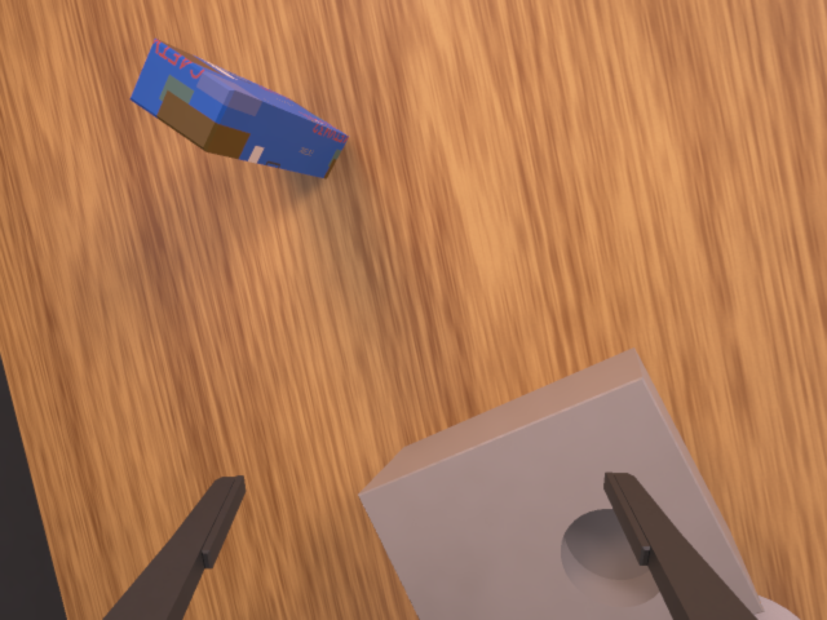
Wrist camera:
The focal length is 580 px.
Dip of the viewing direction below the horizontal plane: 71 deg
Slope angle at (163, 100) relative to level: 0 deg
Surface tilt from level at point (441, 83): 0 deg
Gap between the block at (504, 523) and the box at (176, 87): 10.3 centimeters
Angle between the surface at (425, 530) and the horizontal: 0 deg
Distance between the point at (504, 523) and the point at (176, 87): 14.8 centimeters
